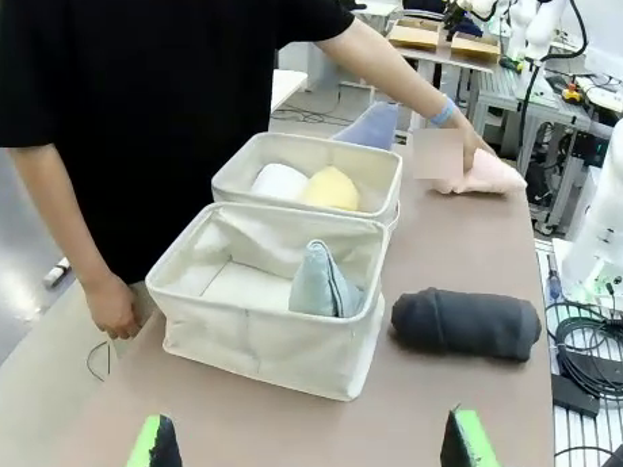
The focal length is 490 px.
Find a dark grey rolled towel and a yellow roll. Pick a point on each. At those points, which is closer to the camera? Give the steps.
Dark grey rolled towel: at (465, 324), depth ≈ 63.6 cm
Yellow roll: at (332, 187), depth ≈ 86.6 cm
Compare the depths: 63.6 < 86.6
Closer: dark grey rolled towel
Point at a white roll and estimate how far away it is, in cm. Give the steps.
Location: (281, 182)
Opposite edges: (256, 178), (305, 185)
Size in the image = √((305 − 256)² + (185 − 178)²) = 49 px
Real size ≈ 8.9 cm
Depth = focal length × real size ÷ size in the image = 490 × 8.9 ÷ 49 = 89.0 cm
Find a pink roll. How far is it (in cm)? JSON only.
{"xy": [482, 173], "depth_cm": 99.3}
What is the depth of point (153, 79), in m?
0.653
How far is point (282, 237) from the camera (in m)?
0.734
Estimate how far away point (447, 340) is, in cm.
64.9
